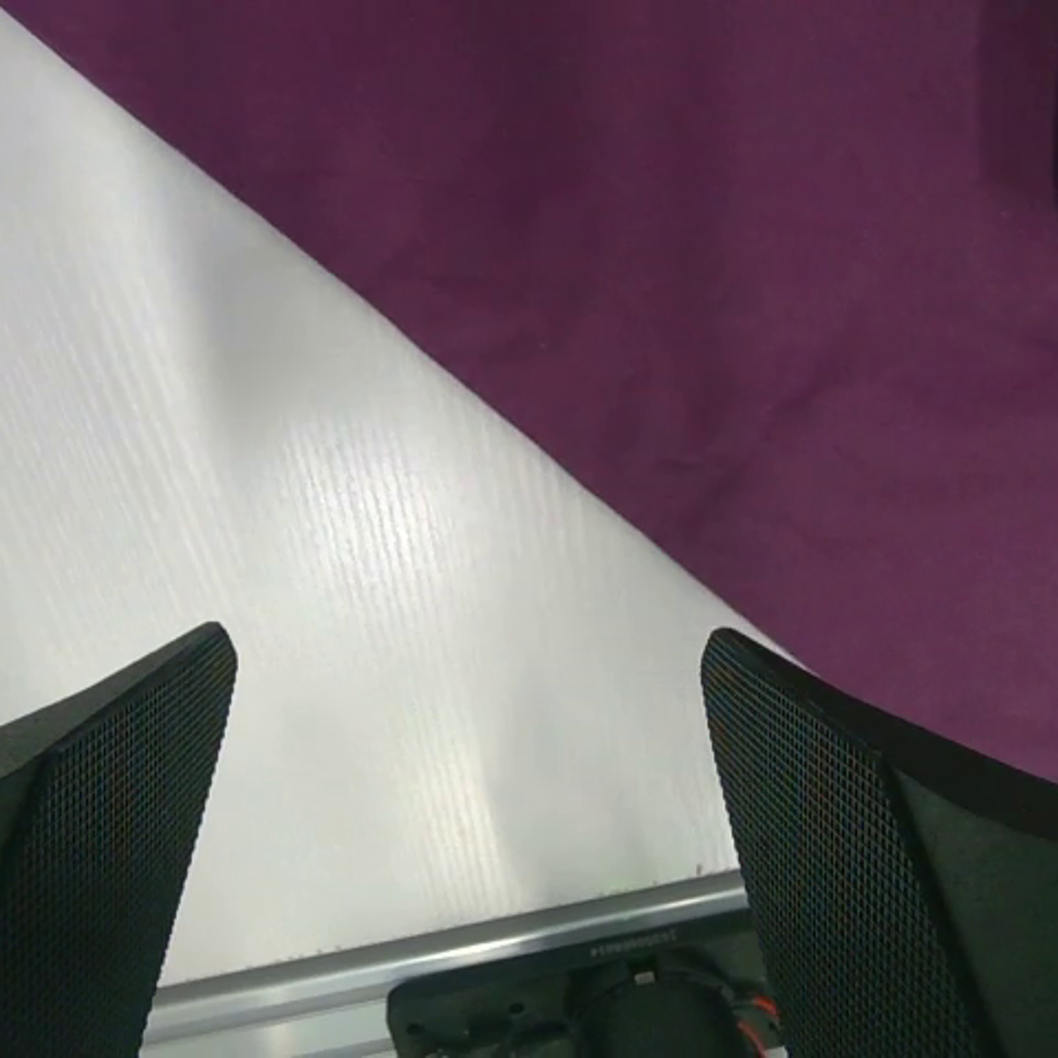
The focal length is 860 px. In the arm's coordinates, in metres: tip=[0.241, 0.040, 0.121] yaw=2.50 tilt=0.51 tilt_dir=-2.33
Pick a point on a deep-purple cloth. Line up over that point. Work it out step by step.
Deep-purple cloth: pixel (750, 252)
Where the gripper would land: (446, 472)
Error right in the image: about 0.085 m
Error up in the image: about 0.062 m
Image right, in the arm's axes = (cos(yaw), sin(yaw)) = (cos(2.50), sin(2.50)) = (-0.801, 0.598)
Image up, in the arm's axes = (-sin(yaw), cos(yaw)) = (-0.598, -0.801)
Move = error right * image right + error up * image up = 0.085 * (-0.801, 0.598) + 0.062 * (-0.598, -0.801) = (-0.105, 0.001) m
New position = tip + move = (0.241, 0.040) + (-0.105, 0.001) = (0.136, 0.041) m
Length of the move = sqrt((-0.105)^2 + 0.001^2) = 0.105 m
Already lined up (within 0.02 m)? 0.105 >= 0.02, so no
